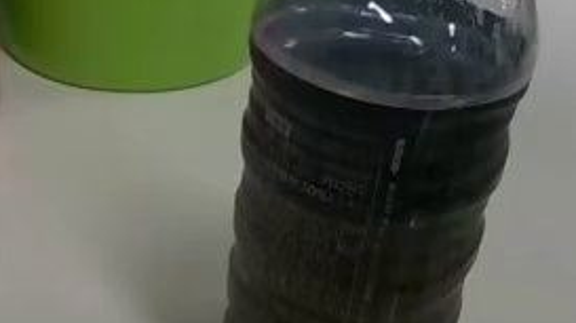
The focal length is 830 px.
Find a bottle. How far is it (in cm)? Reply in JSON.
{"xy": [391, 64], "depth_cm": 17.6}
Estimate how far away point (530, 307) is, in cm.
29.7
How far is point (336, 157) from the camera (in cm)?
18.9
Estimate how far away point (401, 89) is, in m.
0.18
